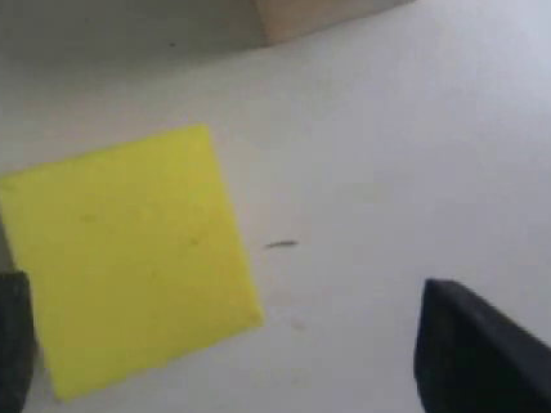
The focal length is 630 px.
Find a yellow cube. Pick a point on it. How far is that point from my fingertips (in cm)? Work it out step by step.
Where the fingertips would meet: pixel (235, 322), depth: about 12.0 cm
Yellow cube: pixel (121, 233), depth: about 16.9 cm
Forward = object depth - fingertip depth = 16.9 - 12.0 = 4.9 cm
Right of the fingertips: about -3.0 cm
Down from the fingertips: about -1.1 cm
Straight-line distance = sqrt(forward^2 + right^2 + down^2) = sqrt(4.9^2 + (-3.0)^2 + (-1.1)^2) = 5.8 cm
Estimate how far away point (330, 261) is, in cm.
25.3
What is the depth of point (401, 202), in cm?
26.5
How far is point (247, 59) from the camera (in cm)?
25.0
